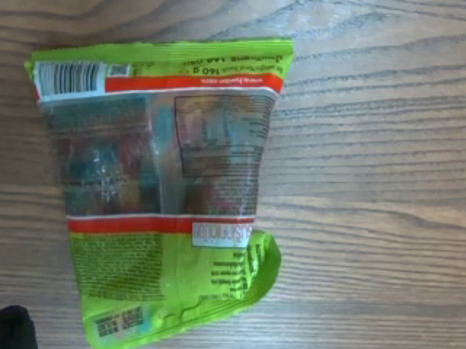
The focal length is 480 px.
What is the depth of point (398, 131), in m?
0.305
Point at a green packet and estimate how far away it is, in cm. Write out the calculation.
Position in the image: (156, 108)
Edges: (158, 43), (186, 328)
Apparent span = √((186 - 158)² + (328 - 43)²) = 286 px
Actual span ≈ 16.0 cm
Depth = focal length · actual span / apparent span = 480 · 16.0 / 286 = 26.9 cm
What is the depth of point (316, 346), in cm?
33.2
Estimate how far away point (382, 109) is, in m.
0.300
